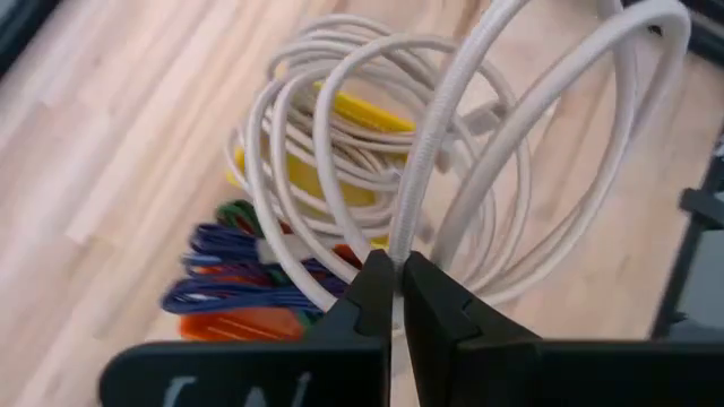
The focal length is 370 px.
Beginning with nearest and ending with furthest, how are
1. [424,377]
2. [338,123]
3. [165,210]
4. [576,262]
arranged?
[424,377] < [338,123] < [165,210] < [576,262]

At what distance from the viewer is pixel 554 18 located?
1.441ft

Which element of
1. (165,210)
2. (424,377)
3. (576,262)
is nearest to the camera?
(424,377)

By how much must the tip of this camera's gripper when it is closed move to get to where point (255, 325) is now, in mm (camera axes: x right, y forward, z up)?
(-100, 188, -77)

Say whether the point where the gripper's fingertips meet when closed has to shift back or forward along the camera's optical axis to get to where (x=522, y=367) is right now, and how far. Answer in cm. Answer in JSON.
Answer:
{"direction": "back", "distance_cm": 7.0}

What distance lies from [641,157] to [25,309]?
0.668 m

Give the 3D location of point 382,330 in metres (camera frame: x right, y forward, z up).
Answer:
(0.003, 0.063, -0.021)

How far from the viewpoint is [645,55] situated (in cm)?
44.1

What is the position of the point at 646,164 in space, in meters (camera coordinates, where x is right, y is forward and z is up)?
(0.331, 0.426, 0.050)

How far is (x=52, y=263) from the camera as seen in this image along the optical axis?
346 millimetres

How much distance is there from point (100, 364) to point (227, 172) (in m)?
0.215

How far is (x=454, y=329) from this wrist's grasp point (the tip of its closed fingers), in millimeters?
47

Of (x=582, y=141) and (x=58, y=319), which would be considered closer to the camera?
(x=58, y=319)

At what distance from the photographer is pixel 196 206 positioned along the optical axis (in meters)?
0.367

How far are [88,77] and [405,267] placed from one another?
0.433m

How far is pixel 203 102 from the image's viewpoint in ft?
1.253

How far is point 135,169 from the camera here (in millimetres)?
366

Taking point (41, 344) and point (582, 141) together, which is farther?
point (582, 141)

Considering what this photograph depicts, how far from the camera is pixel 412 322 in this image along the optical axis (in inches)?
3.38

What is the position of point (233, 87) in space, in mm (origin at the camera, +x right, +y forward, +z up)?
(-140, 387, 127)

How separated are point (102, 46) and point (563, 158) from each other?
516 millimetres

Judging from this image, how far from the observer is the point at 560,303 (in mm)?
393

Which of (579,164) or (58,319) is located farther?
(579,164)

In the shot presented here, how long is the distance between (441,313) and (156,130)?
393 millimetres

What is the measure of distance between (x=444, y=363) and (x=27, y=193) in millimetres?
449

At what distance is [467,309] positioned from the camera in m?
0.069

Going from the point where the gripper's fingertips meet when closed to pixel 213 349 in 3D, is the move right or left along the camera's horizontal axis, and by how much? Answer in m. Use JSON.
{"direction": "left", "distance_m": 0.024}
